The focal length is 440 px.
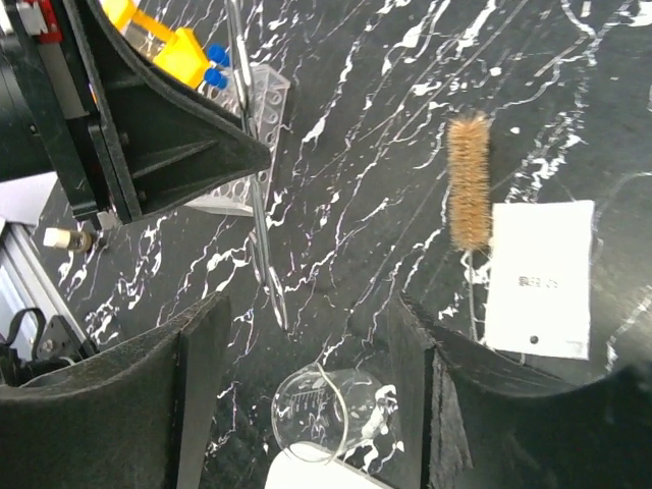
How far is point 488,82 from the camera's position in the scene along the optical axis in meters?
0.318

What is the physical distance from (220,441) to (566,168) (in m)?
0.358

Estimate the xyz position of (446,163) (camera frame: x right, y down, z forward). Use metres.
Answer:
(0.089, -0.060, 0.325)

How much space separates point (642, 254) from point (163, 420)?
0.272 m

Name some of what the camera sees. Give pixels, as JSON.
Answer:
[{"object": "small beaker", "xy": [325, 408]}]

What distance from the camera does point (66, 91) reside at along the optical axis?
0.172m

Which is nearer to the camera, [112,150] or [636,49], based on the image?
[112,150]

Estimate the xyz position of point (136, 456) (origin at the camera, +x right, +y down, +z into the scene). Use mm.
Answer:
(-34, 38, 78)

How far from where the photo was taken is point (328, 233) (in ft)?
1.216

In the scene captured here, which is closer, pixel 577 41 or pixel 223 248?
pixel 577 41

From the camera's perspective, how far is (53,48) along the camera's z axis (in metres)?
0.164

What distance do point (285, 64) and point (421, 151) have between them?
0.583 feet

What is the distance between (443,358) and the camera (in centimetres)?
8.6

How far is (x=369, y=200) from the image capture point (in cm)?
35.5

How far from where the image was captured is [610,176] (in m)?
0.267

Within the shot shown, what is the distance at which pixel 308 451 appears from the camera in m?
0.337

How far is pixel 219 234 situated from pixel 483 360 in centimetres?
38.3

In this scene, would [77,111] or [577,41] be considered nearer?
[77,111]
